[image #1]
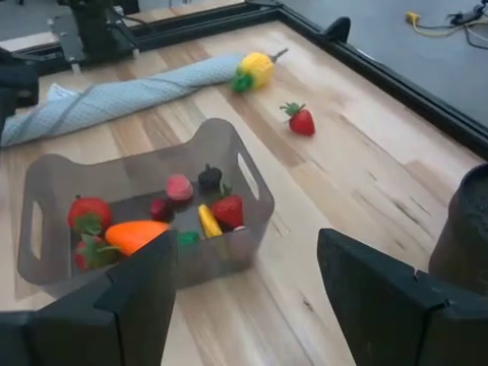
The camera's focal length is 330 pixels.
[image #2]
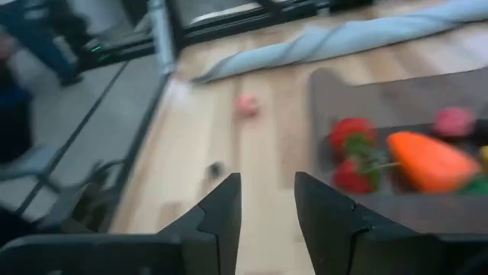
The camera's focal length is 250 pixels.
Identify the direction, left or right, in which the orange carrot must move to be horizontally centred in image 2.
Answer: left
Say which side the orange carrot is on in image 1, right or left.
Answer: left
